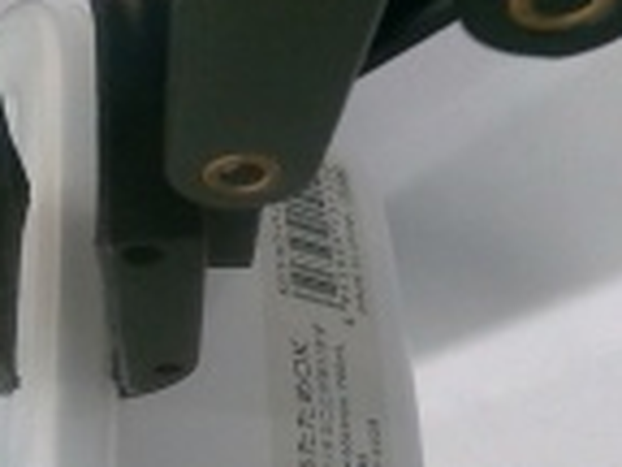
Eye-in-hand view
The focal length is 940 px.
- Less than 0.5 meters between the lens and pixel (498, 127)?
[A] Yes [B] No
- A
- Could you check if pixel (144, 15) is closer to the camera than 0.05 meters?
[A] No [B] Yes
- A
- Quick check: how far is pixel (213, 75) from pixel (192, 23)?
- 0.006 meters.
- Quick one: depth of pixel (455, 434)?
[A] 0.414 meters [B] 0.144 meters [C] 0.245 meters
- C
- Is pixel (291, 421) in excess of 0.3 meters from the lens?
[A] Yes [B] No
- B
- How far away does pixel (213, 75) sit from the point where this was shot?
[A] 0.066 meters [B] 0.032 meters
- A
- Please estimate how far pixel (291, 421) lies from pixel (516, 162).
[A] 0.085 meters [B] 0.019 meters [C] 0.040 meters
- A
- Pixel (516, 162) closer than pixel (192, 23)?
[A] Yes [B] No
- B
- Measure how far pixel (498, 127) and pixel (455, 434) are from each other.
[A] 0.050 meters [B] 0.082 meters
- B
